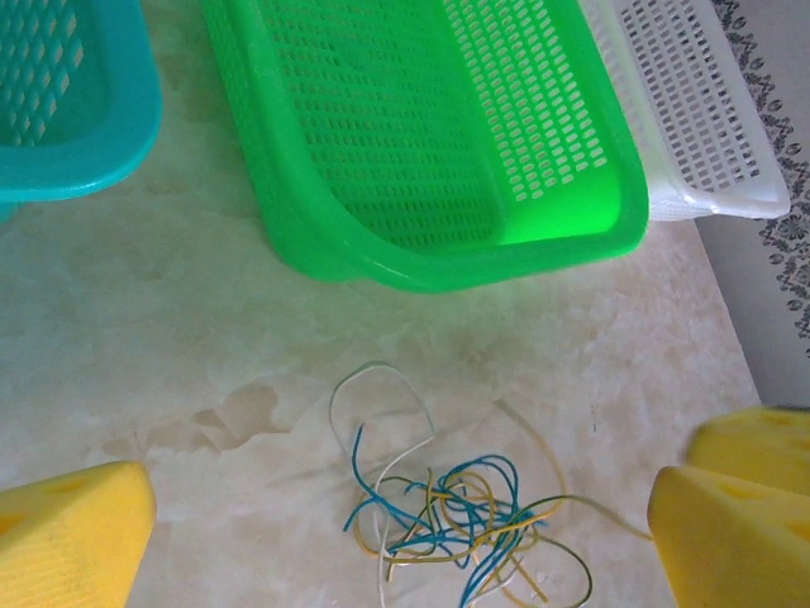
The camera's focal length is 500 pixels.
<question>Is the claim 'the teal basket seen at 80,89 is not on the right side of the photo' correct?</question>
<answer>yes</answer>
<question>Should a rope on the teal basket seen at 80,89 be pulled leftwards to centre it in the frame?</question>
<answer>no</answer>
